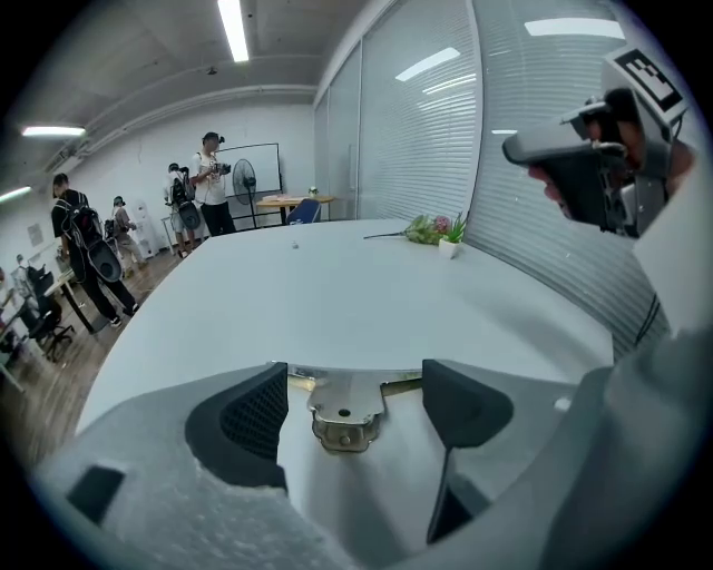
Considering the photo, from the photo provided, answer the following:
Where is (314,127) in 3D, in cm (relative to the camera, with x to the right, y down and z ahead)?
(-79.6, -293.4, 247.6)

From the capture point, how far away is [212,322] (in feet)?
0.699

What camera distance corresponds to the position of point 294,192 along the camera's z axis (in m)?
3.054

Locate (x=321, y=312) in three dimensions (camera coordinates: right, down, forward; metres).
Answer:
(-0.053, 0.047, 0.246)

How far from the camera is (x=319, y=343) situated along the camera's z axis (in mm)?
197

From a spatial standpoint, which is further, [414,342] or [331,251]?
[331,251]

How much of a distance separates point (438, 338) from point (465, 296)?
0.438 ft

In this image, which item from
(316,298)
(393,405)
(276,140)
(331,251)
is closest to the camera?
(393,405)

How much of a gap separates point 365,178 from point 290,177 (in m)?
2.499

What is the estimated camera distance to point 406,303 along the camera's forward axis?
26.6 cm

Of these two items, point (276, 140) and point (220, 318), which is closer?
point (220, 318)

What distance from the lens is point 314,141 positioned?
102.04 inches

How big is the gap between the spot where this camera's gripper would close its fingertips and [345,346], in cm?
9.0

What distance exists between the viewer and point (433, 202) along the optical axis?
701mm

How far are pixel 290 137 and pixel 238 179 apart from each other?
4.345 feet

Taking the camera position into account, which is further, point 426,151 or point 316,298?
point 426,151

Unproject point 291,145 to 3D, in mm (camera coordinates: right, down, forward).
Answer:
(-1262, -2638, 2599)

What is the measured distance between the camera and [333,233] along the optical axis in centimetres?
61.0

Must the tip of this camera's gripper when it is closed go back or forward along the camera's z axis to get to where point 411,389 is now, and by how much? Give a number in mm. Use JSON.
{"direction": "forward", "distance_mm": 38}

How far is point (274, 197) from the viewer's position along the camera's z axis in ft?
6.041

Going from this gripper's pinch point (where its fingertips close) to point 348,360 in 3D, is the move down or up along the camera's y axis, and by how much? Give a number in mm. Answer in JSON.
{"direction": "down", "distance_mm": 36}

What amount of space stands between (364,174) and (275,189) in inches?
89.33

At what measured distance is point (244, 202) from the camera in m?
2.420

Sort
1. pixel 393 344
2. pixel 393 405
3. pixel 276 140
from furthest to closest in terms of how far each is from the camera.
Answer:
1. pixel 276 140
2. pixel 393 344
3. pixel 393 405

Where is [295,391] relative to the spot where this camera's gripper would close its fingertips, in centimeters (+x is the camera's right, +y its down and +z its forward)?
(-6.9, 5.8, 3.6)

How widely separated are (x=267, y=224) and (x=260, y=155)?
1.389 m

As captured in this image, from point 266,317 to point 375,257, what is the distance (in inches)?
11.40
